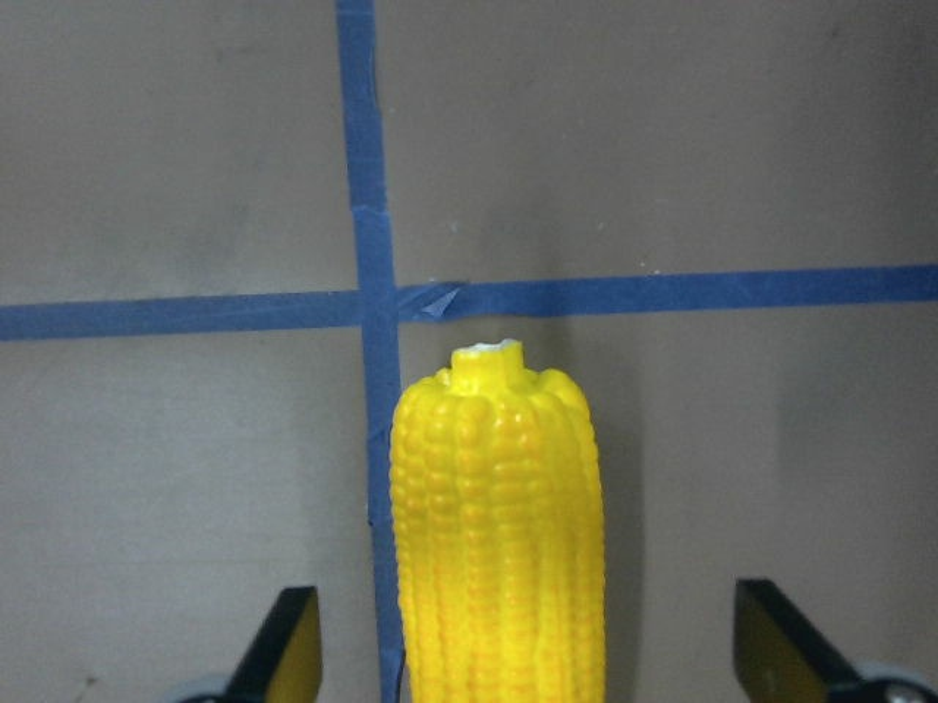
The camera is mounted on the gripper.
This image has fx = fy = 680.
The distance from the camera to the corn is 14.7 centimeters.
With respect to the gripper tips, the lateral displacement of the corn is 0.7 centimeters to the left.
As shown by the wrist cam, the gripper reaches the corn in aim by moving up.
